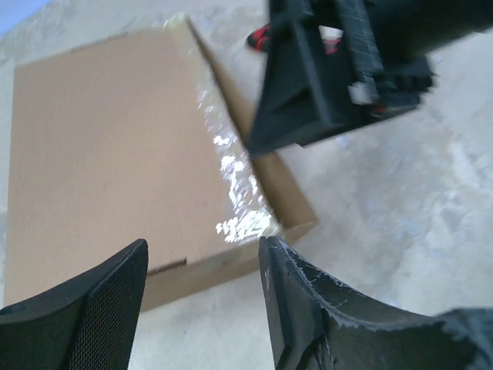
(1) Check: the box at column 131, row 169 lies to the left of the end effector?
Solution: yep
(2) What's the along-axis gap between the gripper tips and the box? (Unit: centimeters)
Solution: about 9.7cm
